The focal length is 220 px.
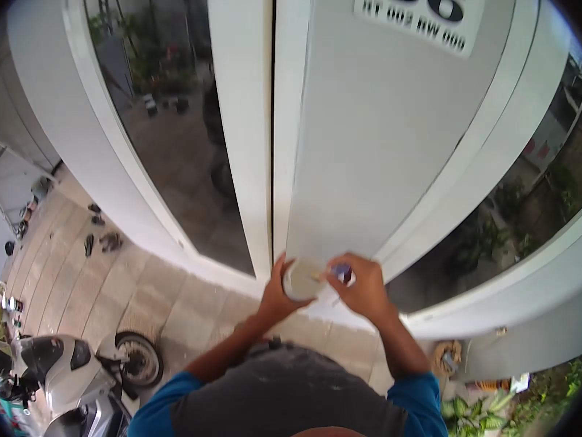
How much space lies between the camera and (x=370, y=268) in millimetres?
323

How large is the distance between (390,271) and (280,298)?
1.367 feet

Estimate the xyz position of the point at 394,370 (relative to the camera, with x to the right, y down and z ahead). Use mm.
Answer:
(228, 326, 363)

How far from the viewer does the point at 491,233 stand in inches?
50.71

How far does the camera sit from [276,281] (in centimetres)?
45.1

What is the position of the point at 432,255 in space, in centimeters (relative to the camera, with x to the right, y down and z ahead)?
(116.8, 29.9, 155.5)

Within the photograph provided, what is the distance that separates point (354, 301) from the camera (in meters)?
0.334

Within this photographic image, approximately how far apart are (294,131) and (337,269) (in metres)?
0.234

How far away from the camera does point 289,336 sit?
1.429 metres

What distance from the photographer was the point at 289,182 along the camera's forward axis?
0.449 metres

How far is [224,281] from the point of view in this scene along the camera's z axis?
158.5 centimetres

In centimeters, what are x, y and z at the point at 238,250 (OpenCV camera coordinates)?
(-42.0, 25.1, 174.0)

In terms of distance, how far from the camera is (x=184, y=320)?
1.417 metres

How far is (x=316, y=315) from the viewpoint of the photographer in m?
1.538
